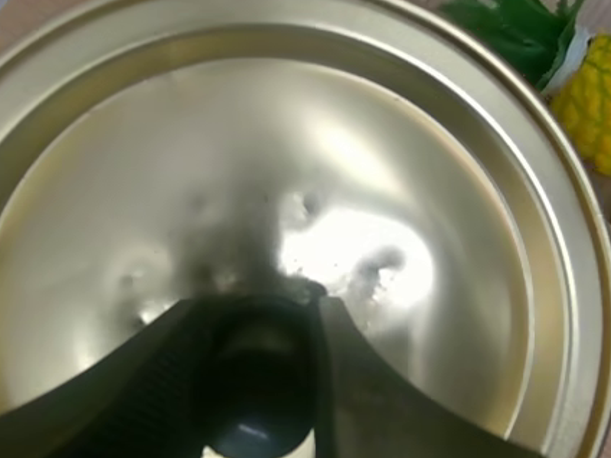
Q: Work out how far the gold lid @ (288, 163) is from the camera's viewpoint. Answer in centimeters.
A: Around 14.0 cm.
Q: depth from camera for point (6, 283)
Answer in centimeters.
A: Around 14.0 cm.
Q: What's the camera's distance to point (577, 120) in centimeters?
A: Around 21.9 cm.
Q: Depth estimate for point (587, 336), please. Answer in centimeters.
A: Around 13.6 cm.
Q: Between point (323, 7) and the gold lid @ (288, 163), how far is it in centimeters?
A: Around 3.8 cm.
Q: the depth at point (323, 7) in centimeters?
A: Around 12.7 cm.
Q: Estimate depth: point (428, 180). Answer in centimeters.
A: Around 14.0 cm.
